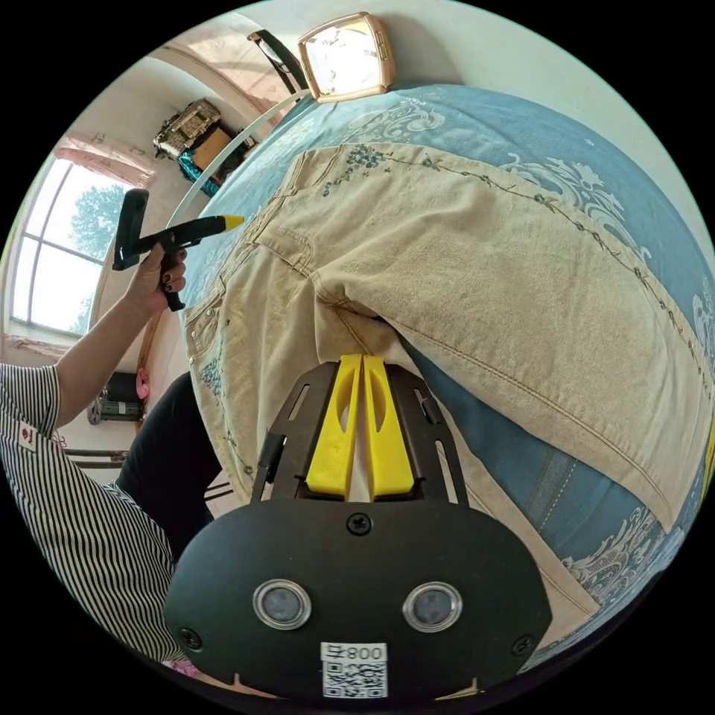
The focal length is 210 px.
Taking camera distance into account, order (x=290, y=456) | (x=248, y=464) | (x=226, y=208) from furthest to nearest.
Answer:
(x=226, y=208), (x=248, y=464), (x=290, y=456)

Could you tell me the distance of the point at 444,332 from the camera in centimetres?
13.4

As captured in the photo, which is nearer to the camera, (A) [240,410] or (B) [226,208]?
(A) [240,410]

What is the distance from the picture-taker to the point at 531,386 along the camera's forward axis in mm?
116

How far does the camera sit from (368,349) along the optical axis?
168 millimetres

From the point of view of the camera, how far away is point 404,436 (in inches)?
2.93

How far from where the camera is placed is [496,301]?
0.427ft

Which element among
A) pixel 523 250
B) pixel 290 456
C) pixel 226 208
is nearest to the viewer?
pixel 290 456

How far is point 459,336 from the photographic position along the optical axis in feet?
0.429

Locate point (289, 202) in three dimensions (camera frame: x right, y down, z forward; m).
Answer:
(-0.116, -0.269, 0.278)

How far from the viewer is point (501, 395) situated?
12.6 cm

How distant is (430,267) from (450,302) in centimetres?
3.4

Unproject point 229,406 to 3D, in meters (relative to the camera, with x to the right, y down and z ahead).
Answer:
(-0.162, 0.054, 0.230)

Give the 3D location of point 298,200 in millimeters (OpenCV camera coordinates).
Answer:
(-97, -263, 269)

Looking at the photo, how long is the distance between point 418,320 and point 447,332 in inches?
0.85

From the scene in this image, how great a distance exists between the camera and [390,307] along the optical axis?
0.462 feet

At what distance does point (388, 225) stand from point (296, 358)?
17.1cm

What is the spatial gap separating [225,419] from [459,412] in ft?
0.888

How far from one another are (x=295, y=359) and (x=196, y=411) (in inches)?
10.89

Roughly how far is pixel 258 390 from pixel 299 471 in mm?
183

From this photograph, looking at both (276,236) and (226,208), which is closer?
(276,236)

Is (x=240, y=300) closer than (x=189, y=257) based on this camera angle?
Yes

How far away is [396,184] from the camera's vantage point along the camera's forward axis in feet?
0.657
